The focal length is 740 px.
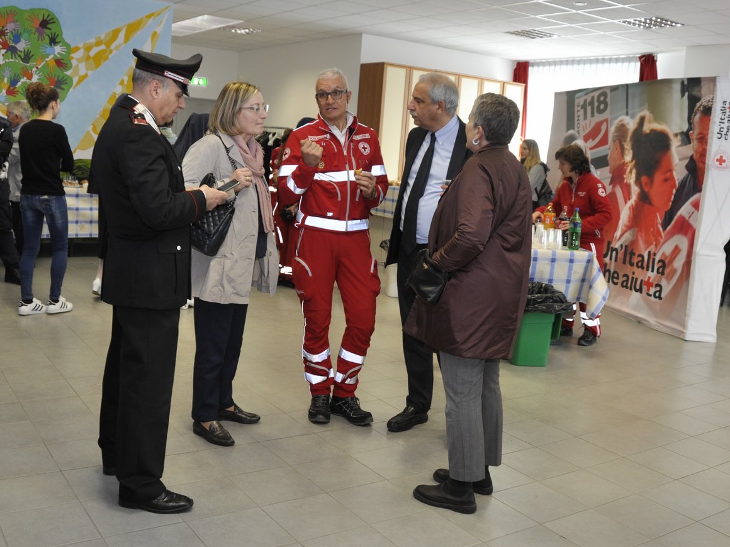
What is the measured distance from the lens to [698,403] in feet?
15.9

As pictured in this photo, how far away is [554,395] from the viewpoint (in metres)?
4.73

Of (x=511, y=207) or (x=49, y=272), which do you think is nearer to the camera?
(x=511, y=207)

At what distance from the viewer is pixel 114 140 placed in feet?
8.42

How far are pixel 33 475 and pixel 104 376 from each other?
0.54m

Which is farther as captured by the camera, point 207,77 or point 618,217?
point 207,77

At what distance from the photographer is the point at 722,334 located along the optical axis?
724 centimetres

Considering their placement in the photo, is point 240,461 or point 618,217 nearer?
point 240,461

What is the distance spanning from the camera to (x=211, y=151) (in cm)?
335

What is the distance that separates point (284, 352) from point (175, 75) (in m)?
2.79

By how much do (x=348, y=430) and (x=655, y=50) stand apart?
1024 centimetres

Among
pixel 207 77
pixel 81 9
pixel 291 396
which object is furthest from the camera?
pixel 207 77

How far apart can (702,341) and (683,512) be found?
395cm

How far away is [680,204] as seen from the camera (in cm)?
673

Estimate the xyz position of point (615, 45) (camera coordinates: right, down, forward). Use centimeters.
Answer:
(395, -360, 1167)

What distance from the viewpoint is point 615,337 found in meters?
6.56

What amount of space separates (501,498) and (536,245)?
9.38 feet

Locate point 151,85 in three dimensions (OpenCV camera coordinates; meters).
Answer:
(-0.77, -0.68, 2.67)

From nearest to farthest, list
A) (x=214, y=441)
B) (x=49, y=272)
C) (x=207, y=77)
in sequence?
(x=214, y=441) < (x=49, y=272) < (x=207, y=77)

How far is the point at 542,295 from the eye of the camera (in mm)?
5263

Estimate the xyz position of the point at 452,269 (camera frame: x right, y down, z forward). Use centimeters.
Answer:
(34, -2, 292)

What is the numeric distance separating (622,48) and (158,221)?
1100 cm

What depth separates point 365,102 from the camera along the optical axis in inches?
505
